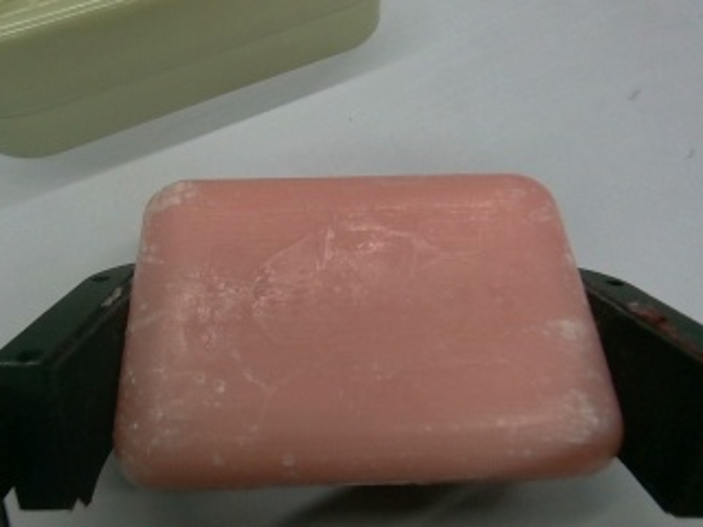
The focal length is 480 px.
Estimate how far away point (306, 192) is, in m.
0.080
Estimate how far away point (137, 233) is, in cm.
11.4
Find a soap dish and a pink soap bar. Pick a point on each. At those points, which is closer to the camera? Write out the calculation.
Soap dish: pixel (56, 71), depth: about 10.9 cm
Pink soap bar: pixel (363, 348), depth: about 6.8 cm
Compare the depths: 6.8 < 10.9
Closer: pink soap bar
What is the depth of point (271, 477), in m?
0.063
